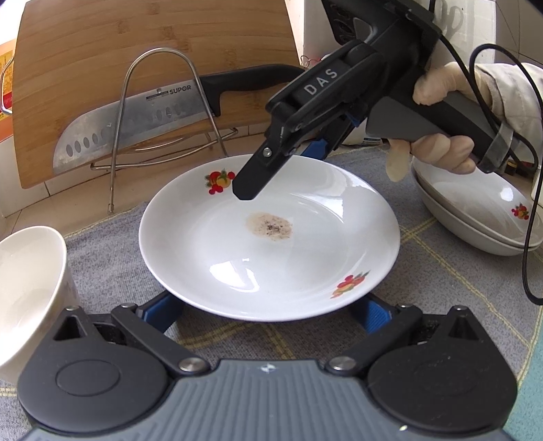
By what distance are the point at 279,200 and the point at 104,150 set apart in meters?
0.178

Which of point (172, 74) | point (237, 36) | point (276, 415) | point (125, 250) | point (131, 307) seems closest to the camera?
point (276, 415)

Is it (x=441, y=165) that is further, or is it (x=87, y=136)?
(x=87, y=136)

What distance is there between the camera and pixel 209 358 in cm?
11.7

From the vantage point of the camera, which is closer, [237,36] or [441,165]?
[441,165]

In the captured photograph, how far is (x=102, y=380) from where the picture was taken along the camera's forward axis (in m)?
0.044

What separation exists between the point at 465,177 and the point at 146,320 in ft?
1.195

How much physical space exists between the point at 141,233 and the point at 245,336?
0.297 feet

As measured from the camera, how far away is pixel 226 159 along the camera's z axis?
237 mm

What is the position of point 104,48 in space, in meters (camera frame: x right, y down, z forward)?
(-0.172, -0.181, 0.178)

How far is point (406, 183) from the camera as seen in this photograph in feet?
0.911

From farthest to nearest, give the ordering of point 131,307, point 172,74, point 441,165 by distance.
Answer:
point 172,74, point 441,165, point 131,307

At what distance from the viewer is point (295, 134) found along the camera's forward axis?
129 mm

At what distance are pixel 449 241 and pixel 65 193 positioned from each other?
1.485 ft

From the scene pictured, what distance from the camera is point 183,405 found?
0.043m

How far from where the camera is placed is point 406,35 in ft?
0.333

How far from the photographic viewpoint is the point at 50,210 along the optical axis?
233 mm

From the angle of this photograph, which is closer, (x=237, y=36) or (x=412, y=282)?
(x=412, y=282)

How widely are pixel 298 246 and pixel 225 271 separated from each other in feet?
0.180

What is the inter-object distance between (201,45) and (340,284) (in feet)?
0.899

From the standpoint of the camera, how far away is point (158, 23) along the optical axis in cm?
19.8

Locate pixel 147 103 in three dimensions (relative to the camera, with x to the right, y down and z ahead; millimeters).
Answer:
(-119, -115, 209)

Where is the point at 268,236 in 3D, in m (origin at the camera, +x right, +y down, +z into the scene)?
(-0.002, 0.012, 0.191)
